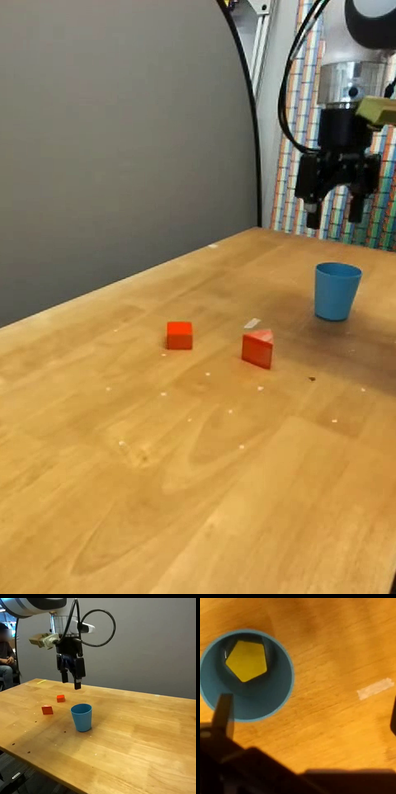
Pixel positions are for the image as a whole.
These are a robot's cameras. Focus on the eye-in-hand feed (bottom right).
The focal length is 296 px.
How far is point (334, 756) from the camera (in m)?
0.35
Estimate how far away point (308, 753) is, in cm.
35.3
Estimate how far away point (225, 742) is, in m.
0.11
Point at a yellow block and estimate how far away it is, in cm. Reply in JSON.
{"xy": [246, 661], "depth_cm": 31.5}
